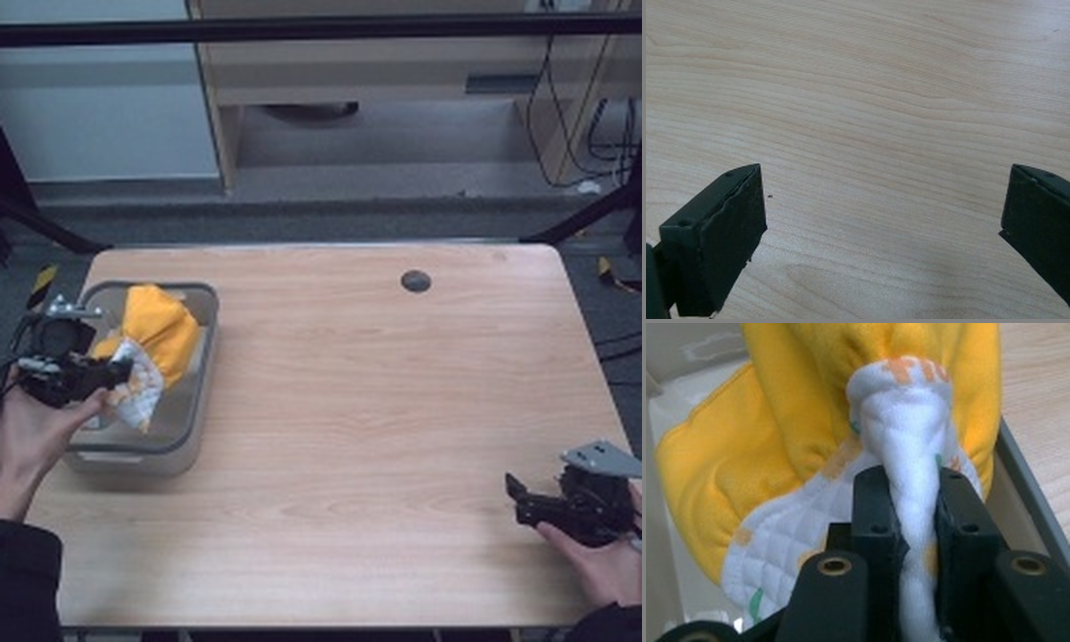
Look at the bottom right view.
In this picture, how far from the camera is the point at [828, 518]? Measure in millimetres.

Roughly 120 mm.

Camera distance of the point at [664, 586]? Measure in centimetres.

23.2 cm from the camera.

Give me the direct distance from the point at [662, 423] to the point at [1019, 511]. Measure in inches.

Roughly 9.3 in in a straight line.

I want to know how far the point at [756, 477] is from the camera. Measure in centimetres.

16.3 cm or so.

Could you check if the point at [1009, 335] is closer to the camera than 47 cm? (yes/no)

Yes.

